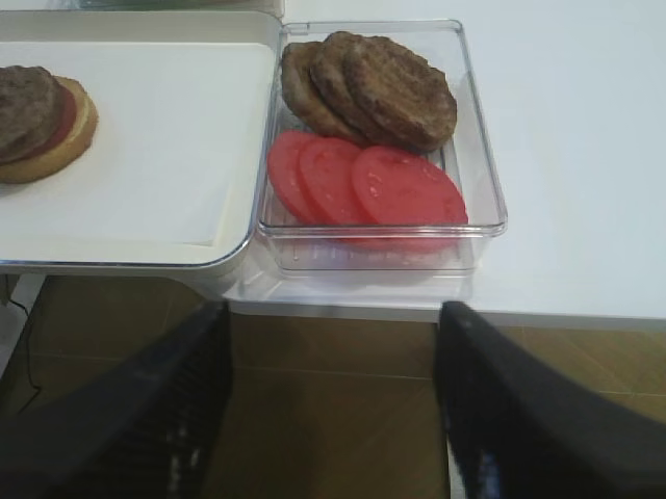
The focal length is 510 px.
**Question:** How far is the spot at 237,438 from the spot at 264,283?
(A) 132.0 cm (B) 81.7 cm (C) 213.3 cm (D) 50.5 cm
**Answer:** B

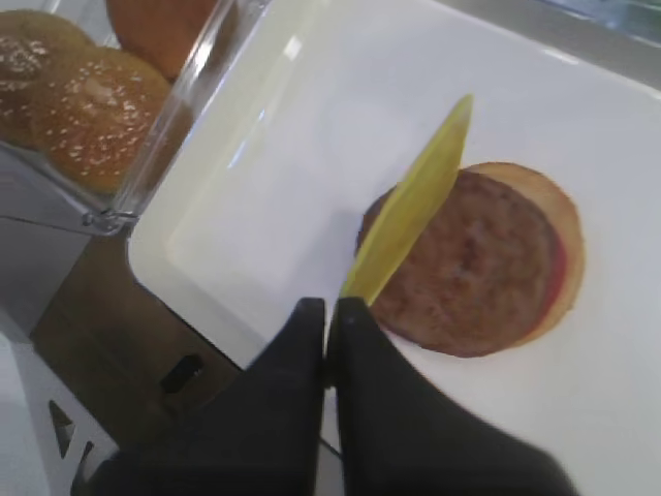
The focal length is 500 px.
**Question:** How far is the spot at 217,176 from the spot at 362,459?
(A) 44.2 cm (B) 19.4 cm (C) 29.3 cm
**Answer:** C

